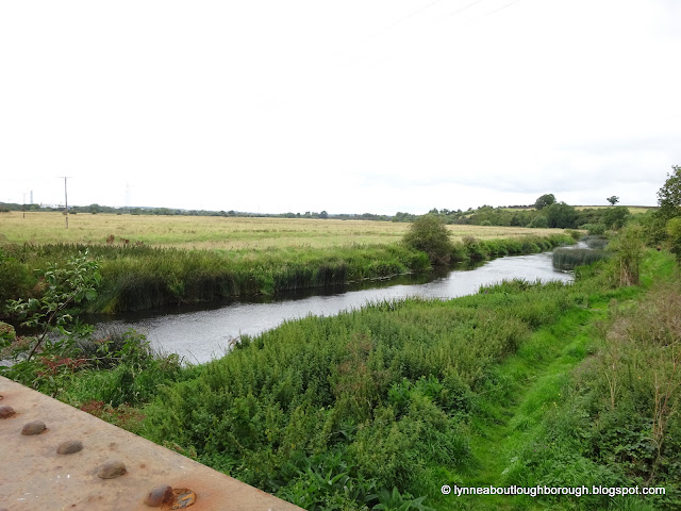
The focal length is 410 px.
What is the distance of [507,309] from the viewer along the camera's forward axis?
12.3 metres

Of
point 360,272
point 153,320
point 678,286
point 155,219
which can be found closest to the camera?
point 678,286

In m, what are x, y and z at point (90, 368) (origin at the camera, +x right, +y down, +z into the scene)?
(-5.52, 2.51, 9.05)

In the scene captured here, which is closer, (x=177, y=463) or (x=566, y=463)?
(x=177, y=463)

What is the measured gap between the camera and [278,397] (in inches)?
228

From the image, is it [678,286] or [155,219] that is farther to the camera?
[155,219]

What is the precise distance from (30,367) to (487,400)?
6532mm

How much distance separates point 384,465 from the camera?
14.4 ft

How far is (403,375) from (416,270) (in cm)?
2552

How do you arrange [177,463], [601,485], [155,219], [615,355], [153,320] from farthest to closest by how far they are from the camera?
1. [155,219]
2. [153,320]
3. [615,355]
4. [601,485]
5. [177,463]

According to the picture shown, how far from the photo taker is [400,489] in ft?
14.7

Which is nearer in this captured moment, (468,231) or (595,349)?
(595,349)

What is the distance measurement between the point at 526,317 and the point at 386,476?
342 inches

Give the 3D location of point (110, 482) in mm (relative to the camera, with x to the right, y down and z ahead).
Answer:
(-553, 545, 982)

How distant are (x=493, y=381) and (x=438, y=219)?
2987 centimetres

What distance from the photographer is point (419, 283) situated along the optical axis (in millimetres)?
25984

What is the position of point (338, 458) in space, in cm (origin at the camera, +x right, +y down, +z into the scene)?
(-2, 222, 448)

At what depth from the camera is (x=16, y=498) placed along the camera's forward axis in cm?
90

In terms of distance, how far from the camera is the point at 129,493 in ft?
3.09

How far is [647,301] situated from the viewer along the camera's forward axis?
11.9 meters

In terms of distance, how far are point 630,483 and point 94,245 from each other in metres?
27.2

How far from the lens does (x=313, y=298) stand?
68.8ft

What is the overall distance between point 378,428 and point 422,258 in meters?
28.8
